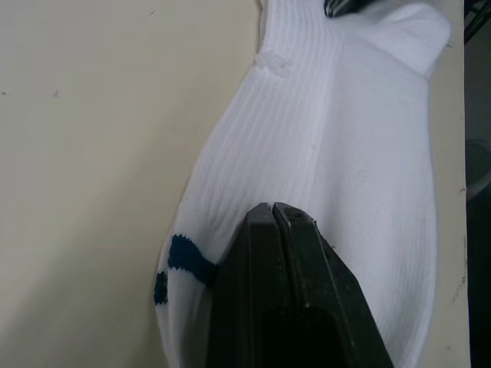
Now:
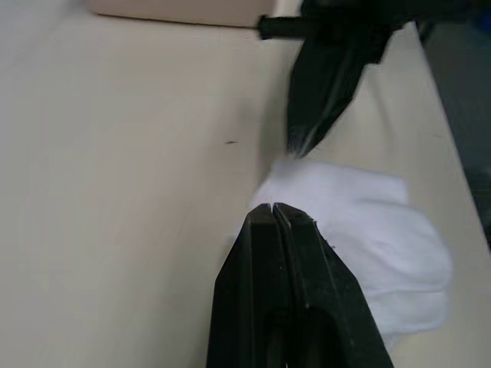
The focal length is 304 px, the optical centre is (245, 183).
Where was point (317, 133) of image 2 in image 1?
moved
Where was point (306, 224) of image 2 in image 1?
on the gripper
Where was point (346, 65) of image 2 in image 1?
moved
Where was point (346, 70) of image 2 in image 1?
moved
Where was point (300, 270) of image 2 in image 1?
on the gripper
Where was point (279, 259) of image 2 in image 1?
on the gripper
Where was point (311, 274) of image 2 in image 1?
on the gripper
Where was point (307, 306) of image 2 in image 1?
on the gripper
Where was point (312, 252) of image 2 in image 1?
on the gripper
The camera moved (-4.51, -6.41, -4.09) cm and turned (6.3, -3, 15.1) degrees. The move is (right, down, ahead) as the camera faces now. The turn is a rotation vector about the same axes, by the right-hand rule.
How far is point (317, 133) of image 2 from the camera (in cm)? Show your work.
Same point in image 1: it moved, so can't triangulate
Depth ~ 13.5 cm
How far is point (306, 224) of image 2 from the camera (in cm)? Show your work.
Same point in image 1: it moves with the camera, so can't triangulate
Depth ~ 7.5 cm
